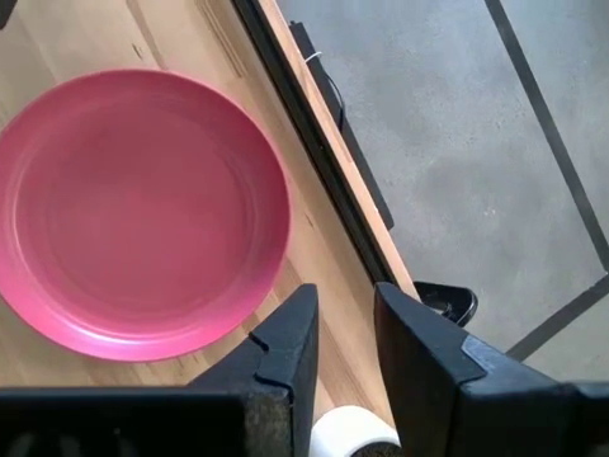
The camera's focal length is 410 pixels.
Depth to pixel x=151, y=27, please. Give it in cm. about 40 centimeters
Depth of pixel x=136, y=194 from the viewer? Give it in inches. about 15 inches
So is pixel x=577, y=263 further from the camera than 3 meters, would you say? nope
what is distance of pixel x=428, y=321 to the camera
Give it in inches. about 3 inches
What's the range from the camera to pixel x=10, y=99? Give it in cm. about 36 centimeters
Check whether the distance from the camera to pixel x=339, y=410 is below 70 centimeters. yep
